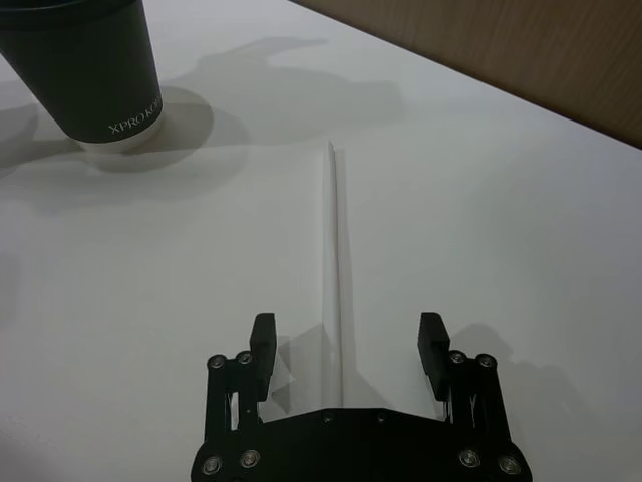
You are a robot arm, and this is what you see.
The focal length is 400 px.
### Tell me how far into the scene the spot at pixel [318, 344] sits, measured from the camera. Tell me briefly.
7.6 inches, roughly.

### Tell me the distance between the camera and the spot at pixel [586, 78]. Tell me briefly.
I'd say 11.1 inches.

### Give me the direct distance from the spot at pixel [366, 97] to the spot at pixel [475, 217]. Tell me briefly.
Around 5.2 inches, point to point.

